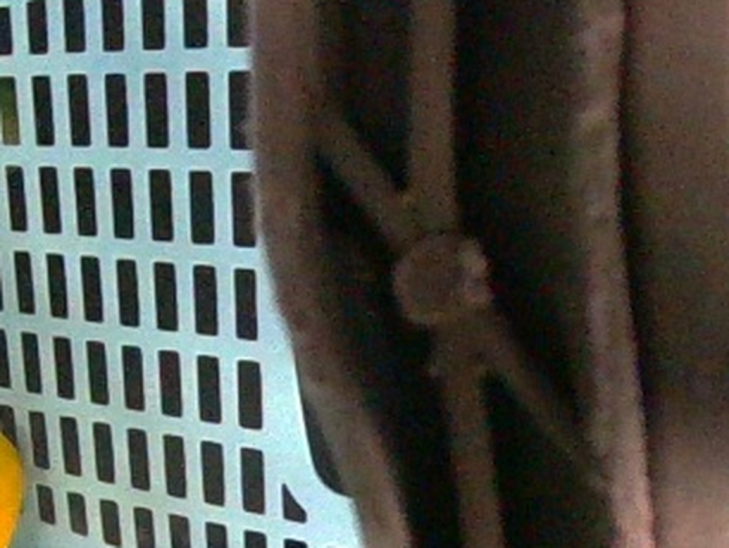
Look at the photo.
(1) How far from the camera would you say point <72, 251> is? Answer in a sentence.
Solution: The camera is 12.0 inches from point <72, 251>.
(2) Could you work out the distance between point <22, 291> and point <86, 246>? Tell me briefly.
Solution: Just about 1.3 inches.
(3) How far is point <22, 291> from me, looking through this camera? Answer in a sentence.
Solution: I'd say 12.5 inches.
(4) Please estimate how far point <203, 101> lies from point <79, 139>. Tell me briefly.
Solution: 1.9 inches
